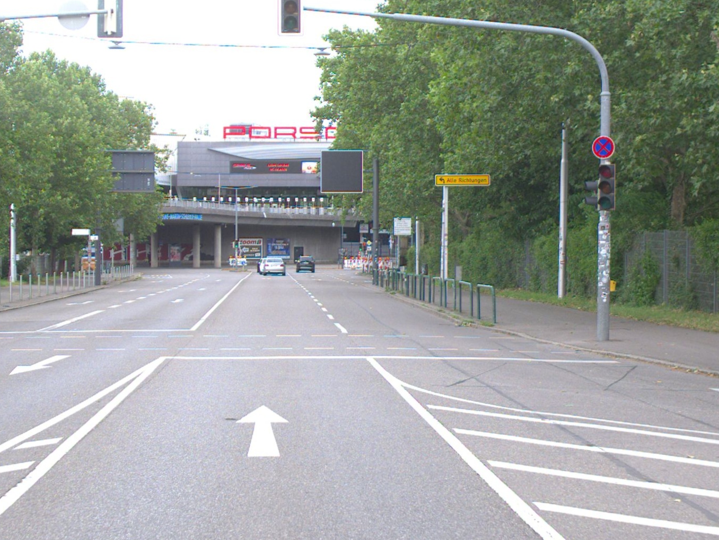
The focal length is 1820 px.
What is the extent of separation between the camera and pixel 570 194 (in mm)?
64227

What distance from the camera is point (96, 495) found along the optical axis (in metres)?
11.9

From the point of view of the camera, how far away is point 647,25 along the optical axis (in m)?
42.8

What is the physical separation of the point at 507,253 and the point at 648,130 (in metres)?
40.7

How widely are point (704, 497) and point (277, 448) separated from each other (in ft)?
13.1

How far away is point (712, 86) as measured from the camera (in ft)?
116

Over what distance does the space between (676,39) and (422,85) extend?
127 feet

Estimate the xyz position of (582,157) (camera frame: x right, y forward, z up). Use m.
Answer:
(6.95, 56.94, 3.46)

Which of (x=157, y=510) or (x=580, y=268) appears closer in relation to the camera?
(x=157, y=510)

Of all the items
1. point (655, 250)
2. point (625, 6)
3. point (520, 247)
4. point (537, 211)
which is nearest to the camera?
point (625, 6)

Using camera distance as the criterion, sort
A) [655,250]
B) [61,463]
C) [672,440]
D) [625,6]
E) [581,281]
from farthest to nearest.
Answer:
[581,281]
[655,250]
[625,6]
[672,440]
[61,463]

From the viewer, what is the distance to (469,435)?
15990 millimetres

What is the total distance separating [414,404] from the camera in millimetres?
19477

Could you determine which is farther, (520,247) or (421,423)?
(520,247)

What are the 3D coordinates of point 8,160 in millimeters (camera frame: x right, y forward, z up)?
(-13046, 67135, 4055)

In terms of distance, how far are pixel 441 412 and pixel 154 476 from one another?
5.96m

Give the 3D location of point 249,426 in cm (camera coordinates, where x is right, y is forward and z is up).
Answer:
(-103, 1693, -145)

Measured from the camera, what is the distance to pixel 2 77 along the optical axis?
218 ft

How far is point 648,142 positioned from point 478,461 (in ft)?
86.3

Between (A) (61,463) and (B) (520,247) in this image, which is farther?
(B) (520,247)

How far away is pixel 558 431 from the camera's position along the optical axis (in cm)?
1673

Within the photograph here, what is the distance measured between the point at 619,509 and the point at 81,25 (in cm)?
2370

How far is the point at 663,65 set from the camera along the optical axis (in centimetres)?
4000
